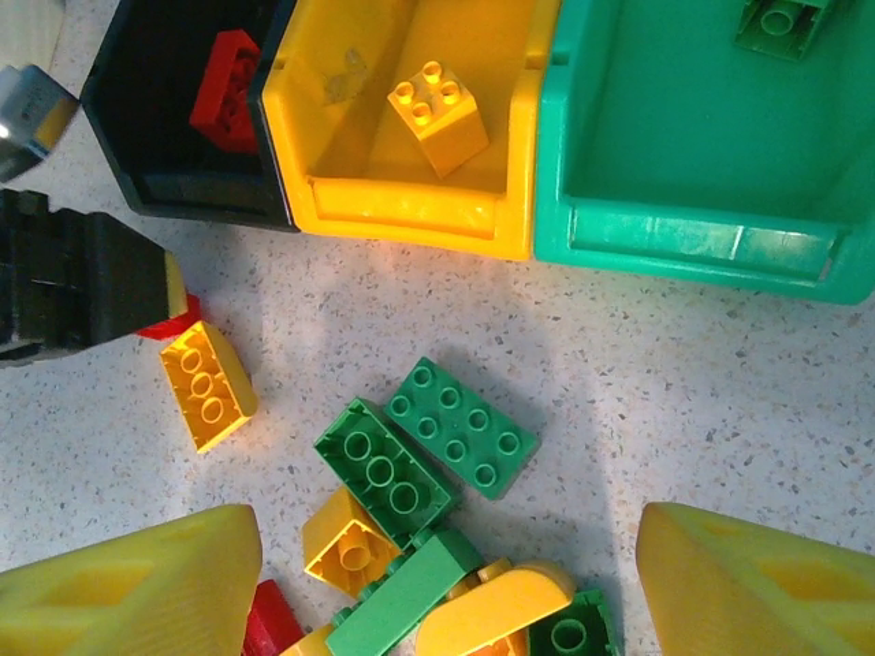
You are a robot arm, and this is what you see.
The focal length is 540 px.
Input: Is the breadth of the green brick at (462, 431) smaller than 70 millimetres? (Y/N)
Output: Y.
Input: Could you tell me how long the green brick at (462, 431) is in the real world in millimetres?
Output: 64
Input: I'm wondering how far the red lego at (220, 116) is from the curved yellow brick at (533, 591). (Unit: millimetres)
Output: 297
Input: I want to know how far the curved yellow brick at (533, 591) is from the camera. (Unit: millimetres)
Output: 194
Input: Tell me the distance from the viewpoint to the red lego at (220, 116). (Unit: millimetres)
Output: 310
Input: What's the depth to the green brick at (462, 431) in millimetres?
Output: 229
